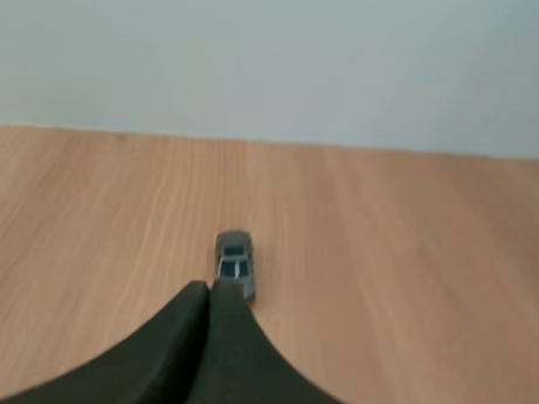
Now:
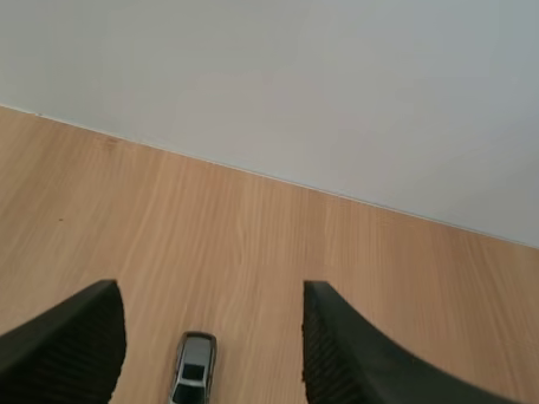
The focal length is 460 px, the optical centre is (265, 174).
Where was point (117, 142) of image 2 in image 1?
[128, 135]
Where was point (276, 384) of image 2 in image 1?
[315, 267]
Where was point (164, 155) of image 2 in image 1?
[171, 138]
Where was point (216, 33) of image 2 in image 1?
[198, 3]
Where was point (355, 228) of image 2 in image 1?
[355, 163]
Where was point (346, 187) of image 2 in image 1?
[338, 134]
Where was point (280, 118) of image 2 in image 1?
[265, 74]
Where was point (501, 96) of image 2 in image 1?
[439, 4]
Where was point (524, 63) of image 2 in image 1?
out of view
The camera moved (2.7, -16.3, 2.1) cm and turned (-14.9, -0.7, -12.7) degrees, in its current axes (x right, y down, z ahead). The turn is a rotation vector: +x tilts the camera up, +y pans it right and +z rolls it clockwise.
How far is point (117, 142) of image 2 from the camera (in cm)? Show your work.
In image 1: (128, 135)
Lens distortion: small
Corrected for the turn = (128, 135) rotated by (14.9, 0.7, 12.7) degrees = (152, -21)
Parallax in y = -21 - 142 = -163 px
Pixels from centre = -21 - 174 = -195 px
Depth = (focal length * move down - pixels from centre * move ahead) / parallax = (460 * (-16.3) - (-195) * 2.1) / (-163) = (-7498 - (-409.5)) / (-163) = -7088.5 / (-163) = 43.5 cm
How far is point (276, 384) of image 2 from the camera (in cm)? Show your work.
In image 1: (315, 267)
Lens distortion: small
Corrected for the turn = (315, 267) rotated by (14.9, 0.7, 12.7) degrees = (311, 156)
Parallax in y = 156 - 384 = -228 px
Pixels from centre = 156 - 174 = -18 px
Depth = (focal length * move down - pixels from centre * move ahead) / parallax = (460 * (-16.3) - (-18) * 2.1) / (-228) = (-7498 - (-37.8)) / (-228) = -7460.2 / (-228) = 32.7 cm
